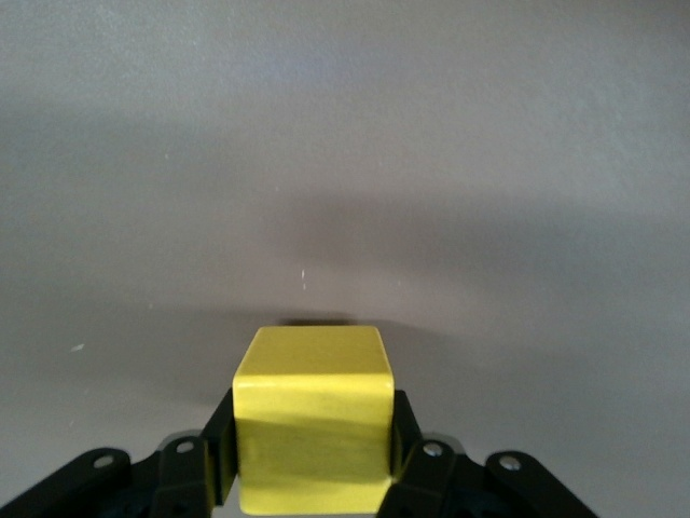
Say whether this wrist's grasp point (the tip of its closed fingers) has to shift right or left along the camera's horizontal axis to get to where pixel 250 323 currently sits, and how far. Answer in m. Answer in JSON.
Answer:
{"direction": "left", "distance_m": 0.033}

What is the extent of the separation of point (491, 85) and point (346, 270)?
0.094 meters

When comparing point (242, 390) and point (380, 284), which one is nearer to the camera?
point (242, 390)

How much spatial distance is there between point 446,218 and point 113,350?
162 mm

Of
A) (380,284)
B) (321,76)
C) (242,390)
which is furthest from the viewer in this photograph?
(380,284)

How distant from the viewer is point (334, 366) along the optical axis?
0.444ft

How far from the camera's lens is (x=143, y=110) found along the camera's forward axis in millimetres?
163

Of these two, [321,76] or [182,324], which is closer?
[321,76]

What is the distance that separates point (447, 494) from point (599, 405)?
148 mm

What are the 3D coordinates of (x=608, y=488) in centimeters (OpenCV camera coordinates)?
(13.8, 12.0, 21.8)

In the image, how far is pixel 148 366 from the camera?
7.67 inches

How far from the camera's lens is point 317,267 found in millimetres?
182

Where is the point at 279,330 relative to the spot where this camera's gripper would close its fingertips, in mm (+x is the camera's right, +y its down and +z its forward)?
(-17, -31, 6)

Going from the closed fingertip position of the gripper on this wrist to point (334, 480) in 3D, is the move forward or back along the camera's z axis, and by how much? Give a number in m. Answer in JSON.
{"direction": "back", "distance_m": 0.031}

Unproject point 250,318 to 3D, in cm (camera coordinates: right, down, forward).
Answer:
(-4.4, 2.6, 18.8)

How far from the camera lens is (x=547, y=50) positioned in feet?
0.518

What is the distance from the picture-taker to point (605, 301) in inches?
7.39

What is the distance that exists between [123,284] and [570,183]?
0.197m

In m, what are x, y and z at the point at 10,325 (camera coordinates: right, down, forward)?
(-0.154, 0.029, 0.188)

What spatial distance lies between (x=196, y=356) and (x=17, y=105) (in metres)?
0.125

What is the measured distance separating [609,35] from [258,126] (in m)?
0.139

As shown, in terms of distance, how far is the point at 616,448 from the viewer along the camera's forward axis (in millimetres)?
211

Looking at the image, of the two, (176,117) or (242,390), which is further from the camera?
(176,117)

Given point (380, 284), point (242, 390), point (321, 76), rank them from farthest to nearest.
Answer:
point (380, 284)
point (321, 76)
point (242, 390)

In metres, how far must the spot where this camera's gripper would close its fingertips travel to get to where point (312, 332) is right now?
0.031

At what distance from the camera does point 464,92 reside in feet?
0.531

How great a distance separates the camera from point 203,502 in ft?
0.290
